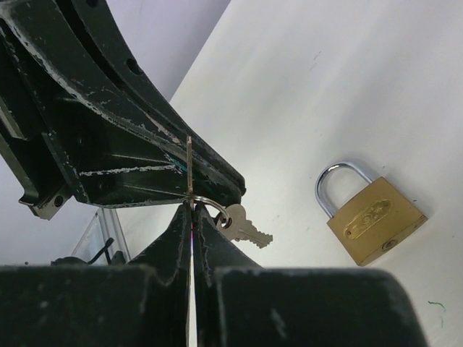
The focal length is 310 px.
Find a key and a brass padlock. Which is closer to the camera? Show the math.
Key: pixel (241, 230), depth ≈ 15.7 cm
Brass padlock: pixel (377, 220), depth ≈ 26.6 cm
Comparison: 15.7 < 26.6
Closer: key
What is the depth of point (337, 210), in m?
0.314
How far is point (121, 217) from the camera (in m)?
0.698
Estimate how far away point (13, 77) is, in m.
0.119
